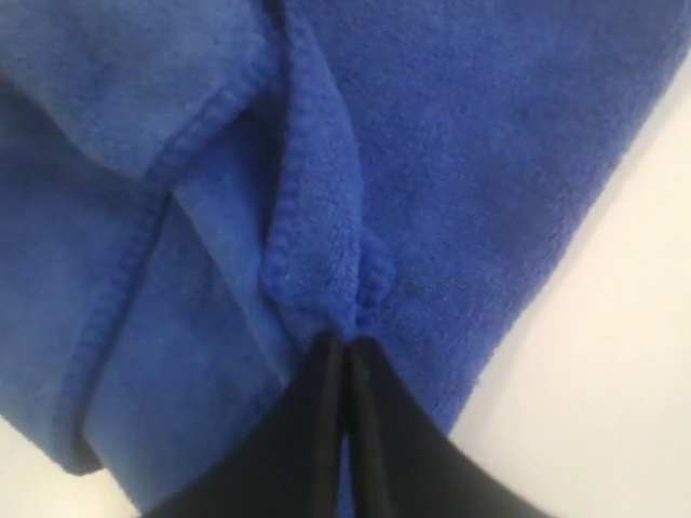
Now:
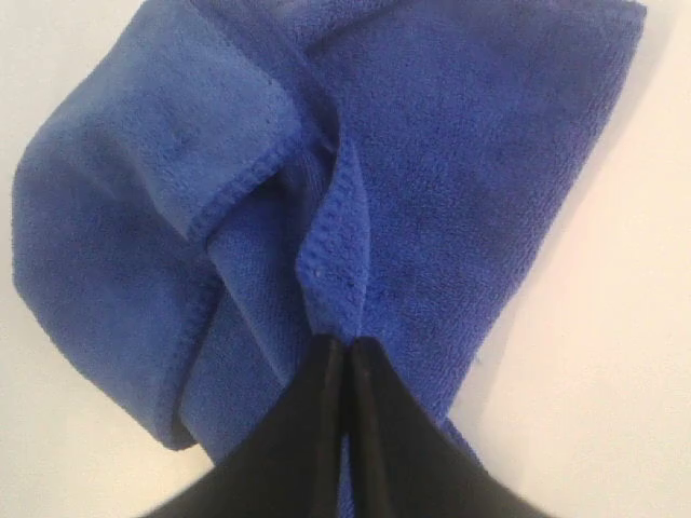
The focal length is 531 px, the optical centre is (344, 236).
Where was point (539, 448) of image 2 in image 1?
[549, 500]
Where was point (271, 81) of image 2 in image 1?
out of view
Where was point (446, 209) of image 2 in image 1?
[448, 188]
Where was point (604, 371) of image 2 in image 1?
[639, 408]
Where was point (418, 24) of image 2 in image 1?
out of view
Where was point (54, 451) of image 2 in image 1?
out of view
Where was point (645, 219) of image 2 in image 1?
out of view
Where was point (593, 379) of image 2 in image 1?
[624, 417]
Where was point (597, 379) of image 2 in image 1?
[630, 417]
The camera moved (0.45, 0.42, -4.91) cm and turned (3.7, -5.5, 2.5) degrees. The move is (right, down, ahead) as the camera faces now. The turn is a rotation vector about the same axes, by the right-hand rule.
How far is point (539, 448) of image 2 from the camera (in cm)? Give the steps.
Same point in image 1: (549, 500)
Lens distortion: small
Corrected for the turn = (549, 500) rotated by (-3.7, 5.5, -2.5) degrees = (632, 546)
Disparity in y = 546 − 448 = 98 px
Pixels from centre = 546 − 236 = 310 px
Depth = (focal length × move down − pixels from centre × move ahead) ÷ disparity = (531 × 0.42 − 310 × (-4.91)) ÷ 98 = (223.02 − (-1522.1)) ÷ 98 = 1745.12 ÷ 98 = 17.8 cm
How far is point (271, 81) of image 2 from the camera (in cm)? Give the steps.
Same point in image 1: out of view, so can't triangulate
Depth by eye ≈ 17.1 cm
